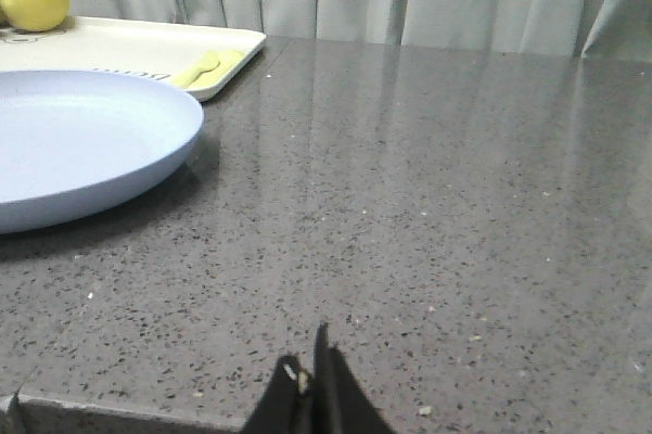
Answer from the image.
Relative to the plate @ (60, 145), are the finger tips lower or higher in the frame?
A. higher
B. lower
B
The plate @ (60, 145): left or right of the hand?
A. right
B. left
B
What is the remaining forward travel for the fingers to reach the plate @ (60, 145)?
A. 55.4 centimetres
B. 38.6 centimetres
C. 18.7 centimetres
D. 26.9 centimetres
D
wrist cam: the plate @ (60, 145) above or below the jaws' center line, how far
up 0.7 centimetres
